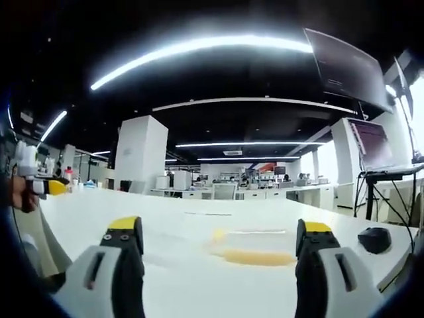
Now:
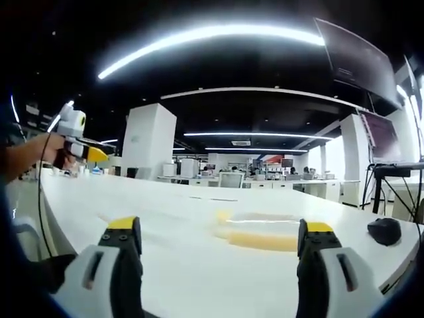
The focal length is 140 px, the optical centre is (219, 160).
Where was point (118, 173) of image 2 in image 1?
[112, 186]
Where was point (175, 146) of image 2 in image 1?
[167, 157]
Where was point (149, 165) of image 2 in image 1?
[142, 179]
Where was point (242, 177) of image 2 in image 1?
[235, 187]
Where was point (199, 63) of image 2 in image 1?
[190, 74]
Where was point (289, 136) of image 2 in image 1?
[280, 143]
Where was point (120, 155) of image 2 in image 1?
[112, 167]
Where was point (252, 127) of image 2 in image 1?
[244, 136]
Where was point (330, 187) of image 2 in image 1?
[324, 192]
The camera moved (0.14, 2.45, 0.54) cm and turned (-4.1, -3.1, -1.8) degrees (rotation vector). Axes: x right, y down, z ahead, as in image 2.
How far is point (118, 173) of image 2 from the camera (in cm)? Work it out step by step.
In image 1: (112, 186)
Lens distortion: too large to triangulate
Depth ~ 313.8 cm
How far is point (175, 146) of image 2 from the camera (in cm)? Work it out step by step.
In image 1: (167, 157)
Lens distortion: small
Corrected for the turn = (167, 157) rotated by (4.1, 3.1, 1.8) degrees = (176, 146)
Shift in x = 176 - 175 = 1 px, too small to triangulate
Depth ~ 542.0 cm
